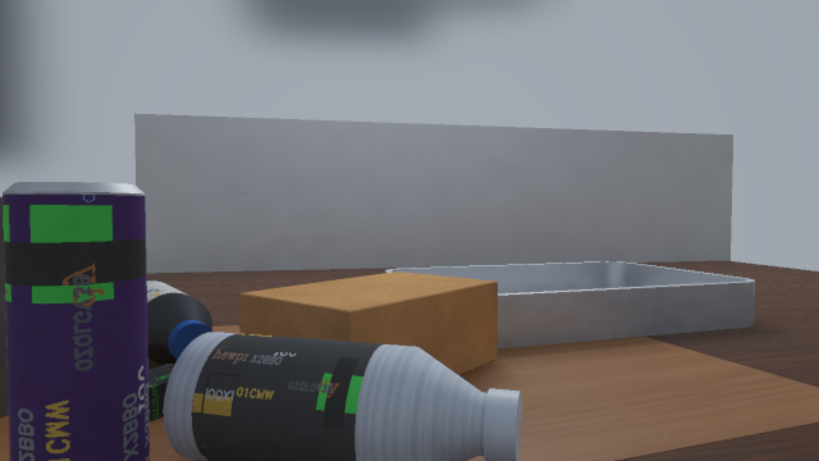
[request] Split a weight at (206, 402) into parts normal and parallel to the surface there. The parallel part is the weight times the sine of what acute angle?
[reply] roughly 76°
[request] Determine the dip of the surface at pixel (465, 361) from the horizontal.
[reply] roughly 90°
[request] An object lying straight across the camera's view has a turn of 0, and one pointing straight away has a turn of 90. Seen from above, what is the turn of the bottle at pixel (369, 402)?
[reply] roughly 16°
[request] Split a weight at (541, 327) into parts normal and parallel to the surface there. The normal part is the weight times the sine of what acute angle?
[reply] roughly 0°
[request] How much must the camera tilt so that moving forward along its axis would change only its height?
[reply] roughly 88°
